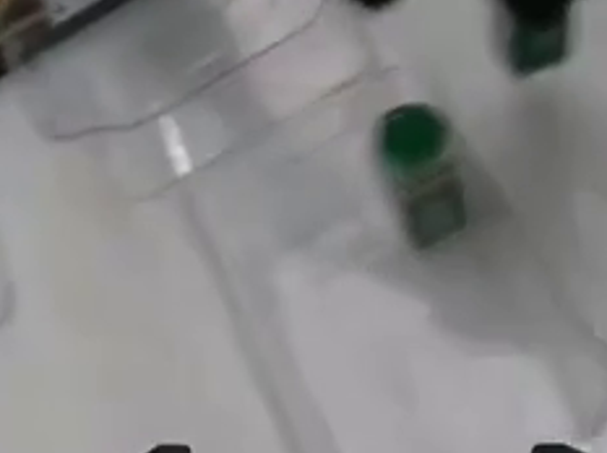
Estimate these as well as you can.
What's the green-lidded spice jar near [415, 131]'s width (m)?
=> It's about 0.045 m across.
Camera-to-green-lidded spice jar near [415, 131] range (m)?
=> That's 0.485 m.
